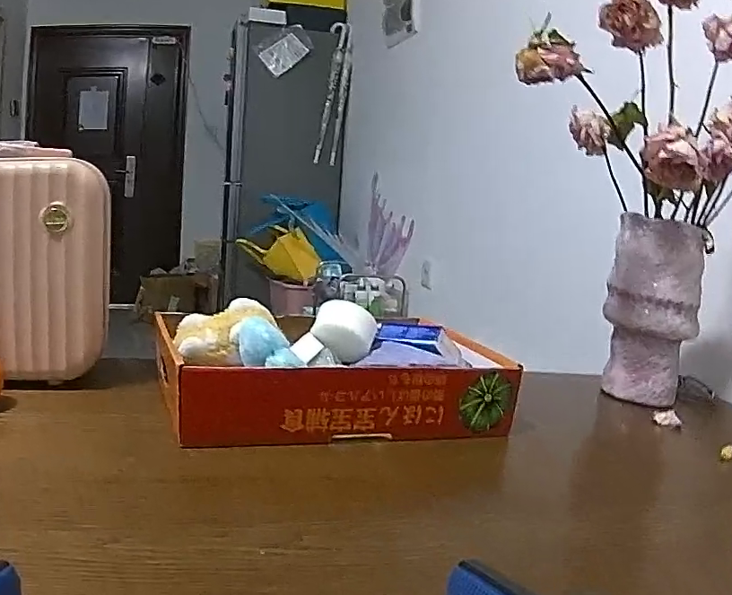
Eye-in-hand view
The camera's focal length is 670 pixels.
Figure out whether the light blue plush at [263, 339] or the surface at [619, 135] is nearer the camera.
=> The light blue plush at [263, 339] is nearer.
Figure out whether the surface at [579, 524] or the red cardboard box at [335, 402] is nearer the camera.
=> The surface at [579, 524] is nearer.
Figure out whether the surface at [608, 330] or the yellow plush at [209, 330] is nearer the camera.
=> The yellow plush at [209, 330] is nearer.
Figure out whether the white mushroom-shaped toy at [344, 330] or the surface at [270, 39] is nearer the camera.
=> The white mushroom-shaped toy at [344, 330] is nearer.
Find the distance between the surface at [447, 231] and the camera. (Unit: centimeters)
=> 206.6 cm, roughly.
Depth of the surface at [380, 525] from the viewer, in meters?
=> It's about 0.434 m away.
